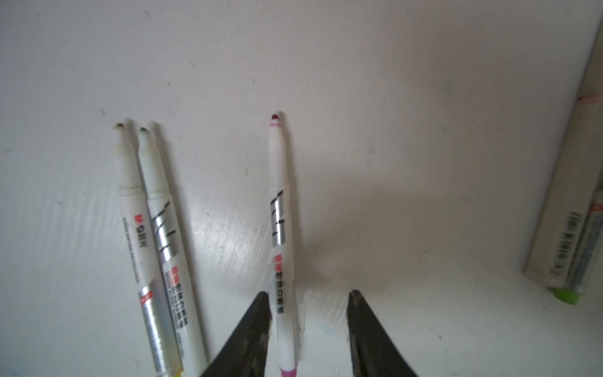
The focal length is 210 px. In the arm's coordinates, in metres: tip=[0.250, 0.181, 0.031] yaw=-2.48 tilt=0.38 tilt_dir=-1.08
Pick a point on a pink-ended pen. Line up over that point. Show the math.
Pink-ended pen: pixel (280, 229)
Going straight down, the gripper lands at: (303, 278)
Error right in the picture ≈ -0.013 m
Error up in the picture ≈ 0.028 m
Picture right, in the arm's axes = (cos(yaw), sin(yaw)) = (cos(-2.48), sin(-2.48)) = (-0.789, -0.614)
Picture up, in the arm's axes = (-sin(yaw), cos(yaw)) = (0.614, -0.789)
Move = error right × picture right + error up × picture up = -0.013 × (-0.789, -0.614) + 0.028 × (0.614, -0.789) = (0.027, -0.014) m
Target = tip + move = (0.250, 0.181) + (0.027, -0.014) = (0.277, 0.167) m
Length of the move = √(0.027² + (-0.014)²) = 0.030 m
Lined up already (within 0.02 m)? 0.030 ≥ 0.02, so no
